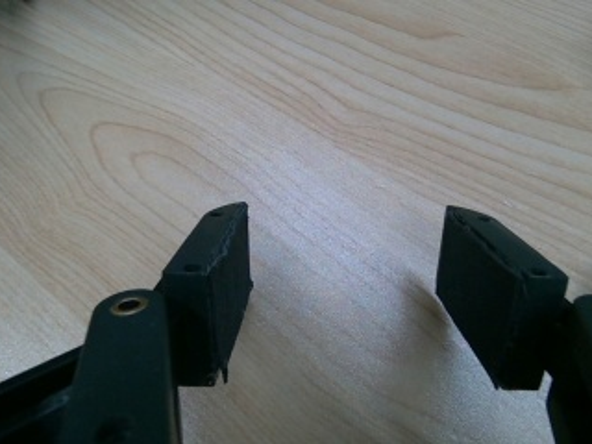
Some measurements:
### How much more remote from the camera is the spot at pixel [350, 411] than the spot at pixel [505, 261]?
1 inch

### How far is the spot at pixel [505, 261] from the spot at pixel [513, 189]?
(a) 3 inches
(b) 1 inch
(a) 3 inches

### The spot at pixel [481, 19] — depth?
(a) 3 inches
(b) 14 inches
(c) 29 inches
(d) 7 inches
(d) 7 inches

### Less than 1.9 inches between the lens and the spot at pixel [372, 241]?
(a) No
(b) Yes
(a) No

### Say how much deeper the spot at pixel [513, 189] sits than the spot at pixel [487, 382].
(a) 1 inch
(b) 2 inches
(a) 1 inch

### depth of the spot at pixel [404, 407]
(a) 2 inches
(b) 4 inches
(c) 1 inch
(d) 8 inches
(b) 4 inches

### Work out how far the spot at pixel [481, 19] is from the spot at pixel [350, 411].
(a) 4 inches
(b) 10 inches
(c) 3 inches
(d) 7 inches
(d) 7 inches

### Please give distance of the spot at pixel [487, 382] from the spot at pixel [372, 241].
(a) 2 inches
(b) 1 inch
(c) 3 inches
(a) 2 inches

